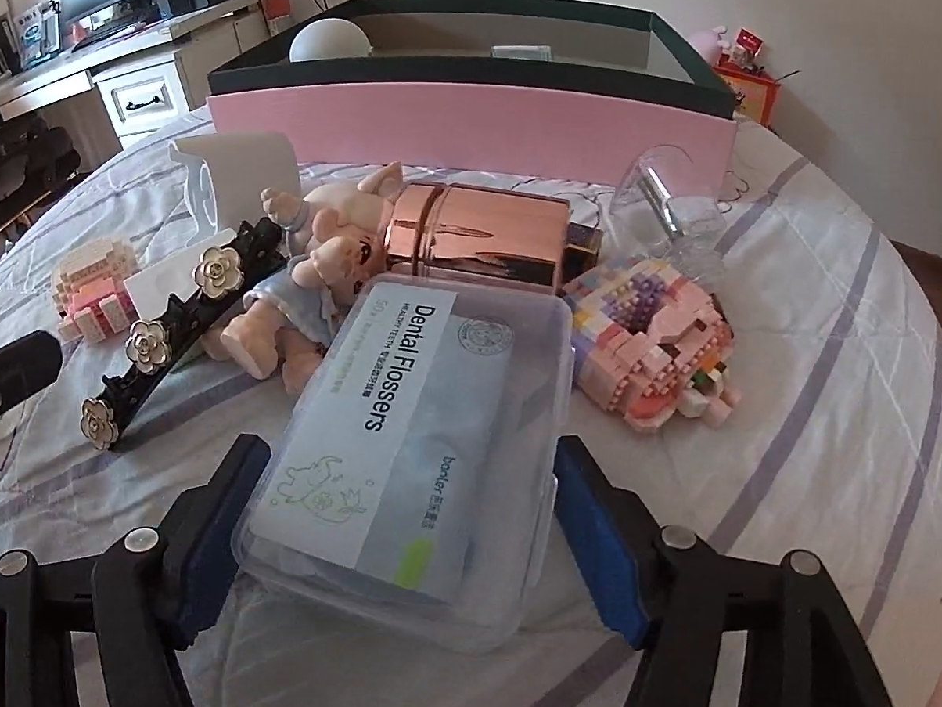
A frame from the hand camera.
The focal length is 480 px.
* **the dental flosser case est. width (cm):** 5.8
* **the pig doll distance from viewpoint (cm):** 13.5
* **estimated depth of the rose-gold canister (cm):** 13.6
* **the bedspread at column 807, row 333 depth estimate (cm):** 13.7
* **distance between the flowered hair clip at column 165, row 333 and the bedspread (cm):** 22.3
